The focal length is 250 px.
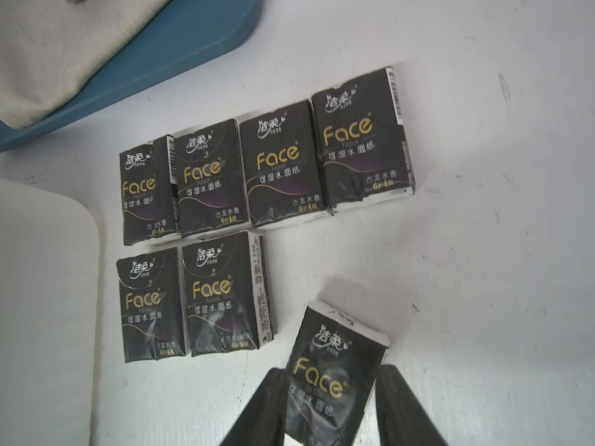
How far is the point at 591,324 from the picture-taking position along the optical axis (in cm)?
10.8

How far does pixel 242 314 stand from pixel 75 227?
14.2cm

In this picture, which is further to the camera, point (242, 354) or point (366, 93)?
point (242, 354)

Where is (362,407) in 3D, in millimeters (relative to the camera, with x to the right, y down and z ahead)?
(31, 82, 113)

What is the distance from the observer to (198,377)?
0.549 ft

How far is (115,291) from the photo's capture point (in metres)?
0.20

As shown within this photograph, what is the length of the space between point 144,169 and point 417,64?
0.600ft

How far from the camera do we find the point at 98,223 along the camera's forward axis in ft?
0.68

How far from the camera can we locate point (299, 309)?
15.1 centimetres

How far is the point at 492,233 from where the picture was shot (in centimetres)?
12.5

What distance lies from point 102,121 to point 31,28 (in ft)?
0.31

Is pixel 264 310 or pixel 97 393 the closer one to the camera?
pixel 264 310

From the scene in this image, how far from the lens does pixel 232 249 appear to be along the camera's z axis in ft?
0.47

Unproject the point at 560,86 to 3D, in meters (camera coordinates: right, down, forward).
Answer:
(0.136, -0.066, 0.122)

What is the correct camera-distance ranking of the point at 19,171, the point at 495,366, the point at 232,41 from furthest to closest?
the point at 19,171
the point at 232,41
the point at 495,366

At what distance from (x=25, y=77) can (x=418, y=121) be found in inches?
11.93

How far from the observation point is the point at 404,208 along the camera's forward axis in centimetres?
14.0
